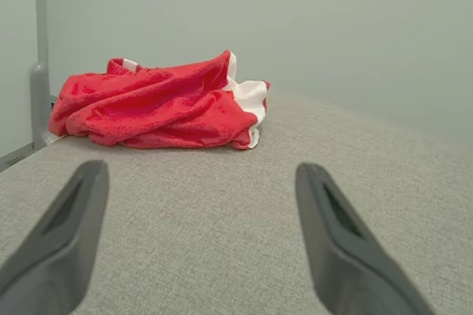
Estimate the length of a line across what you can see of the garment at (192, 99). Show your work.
Real size: about 20.2 cm
Opposite edges: (59, 98), (266, 100)
Apparent size = sqrt((266 - 59)^2 + (100 - 98)^2) = 207 px
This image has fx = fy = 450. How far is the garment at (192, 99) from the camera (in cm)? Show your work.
Depth = focal length * real size / apparent size = 450 * 20.2 / 207 = 43.9 cm
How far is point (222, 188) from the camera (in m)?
0.372
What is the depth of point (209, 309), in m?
0.273
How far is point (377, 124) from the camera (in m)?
0.532
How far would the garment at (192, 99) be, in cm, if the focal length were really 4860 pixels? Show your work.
Depth = focal length * real size / apparent size = 4860 * 20.2 / 207 = 474.3 cm
